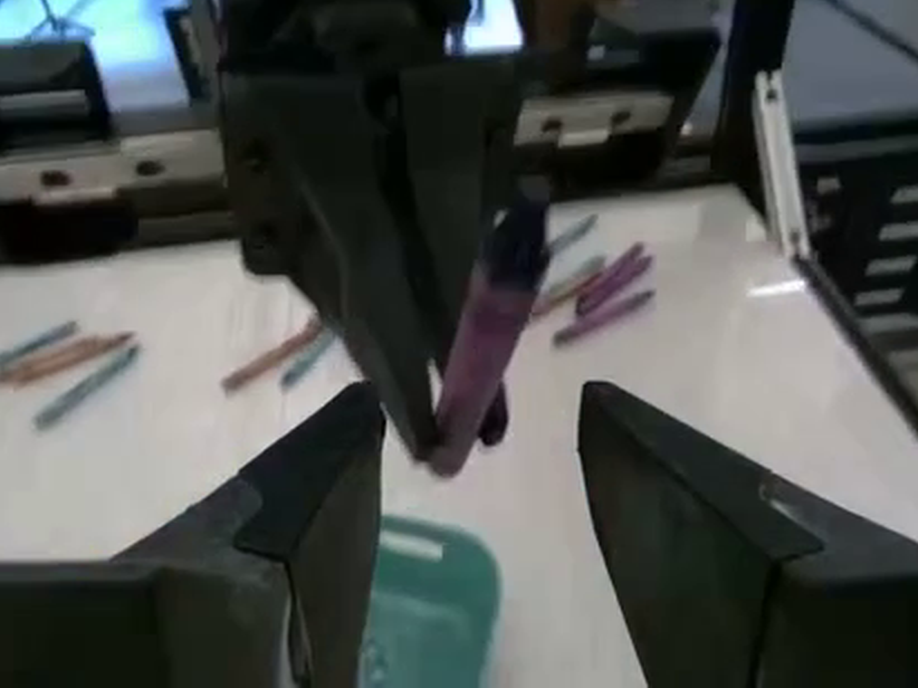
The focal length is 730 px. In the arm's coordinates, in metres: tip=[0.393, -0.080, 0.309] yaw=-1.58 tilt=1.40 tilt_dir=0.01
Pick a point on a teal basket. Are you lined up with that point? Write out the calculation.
Teal basket: pixel (434, 577)
Spot straight below the gripper: (479, 420)
Offset right in the image ≈ -0.021 m
Offset up in the image ≈ 0.166 m, after correcting for the viewing angle (in raw pixels, the point is below the landing spot)
Image right, in the arm's axes = (cos(yaw), sin(yaw)) = (cos(-1.58), sin(-1.58)) = (-0.009, -1.000)
Image up, in the arm's axes = (-sin(yaw), cos(yaw)) = (1.000, -0.009)
Move = offset right × image right + offset up × image up = -0.021 × (-0.009, -1.000) + 0.166 × (1.000, -0.009) = (0.166, 0.020) m
Goal = tip + move = (0.393, -0.080) + (0.166, 0.020) = (0.559, -0.060) m
Length of the move = √(0.166² + 0.020²) = 0.167 m
Lined up (within 0.02 m)? 0.167 ≥ 0.02, so no
